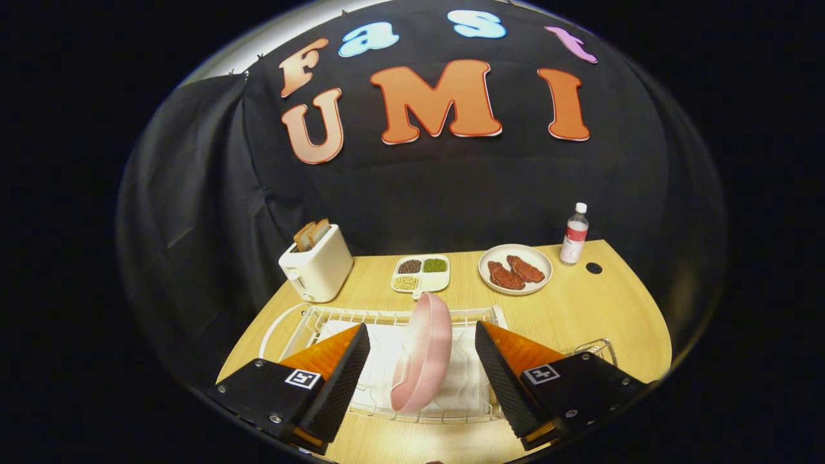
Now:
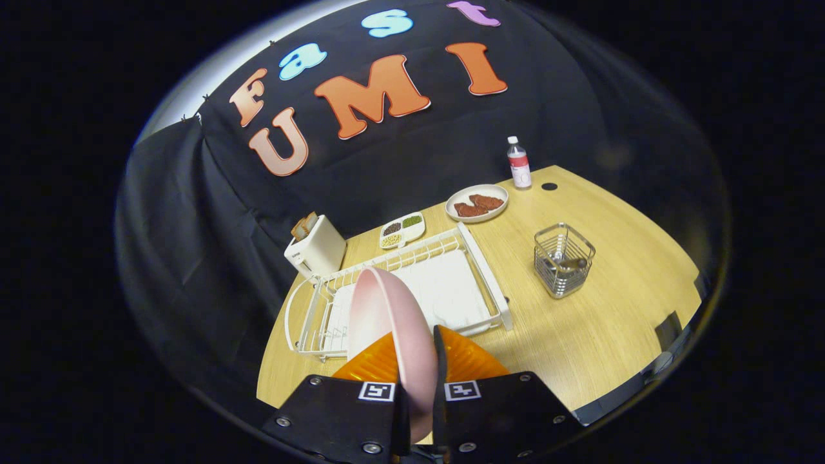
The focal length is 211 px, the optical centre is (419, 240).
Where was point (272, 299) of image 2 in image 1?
[257, 288]
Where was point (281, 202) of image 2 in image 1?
[297, 189]
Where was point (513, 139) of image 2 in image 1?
[581, 207]
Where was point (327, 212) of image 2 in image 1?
[342, 221]
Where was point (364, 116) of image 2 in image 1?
[419, 124]
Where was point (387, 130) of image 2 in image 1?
[440, 148]
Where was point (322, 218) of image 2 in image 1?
[334, 228]
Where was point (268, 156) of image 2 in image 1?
[298, 137]
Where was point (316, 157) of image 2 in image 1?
[349, 154]
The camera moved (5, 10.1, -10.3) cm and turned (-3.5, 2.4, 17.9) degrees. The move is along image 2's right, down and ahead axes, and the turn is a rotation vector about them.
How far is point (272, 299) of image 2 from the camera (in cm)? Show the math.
Same point in image 1: (257, 288)
Lens distortion: too large to triangulate
Depth by eye ≈ 76.2 cm
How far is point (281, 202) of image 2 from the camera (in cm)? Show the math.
Same point in image 1: (297, 189)
Lens distortion: too large to triangulate
Depth by eye ≈ 79.1 cm
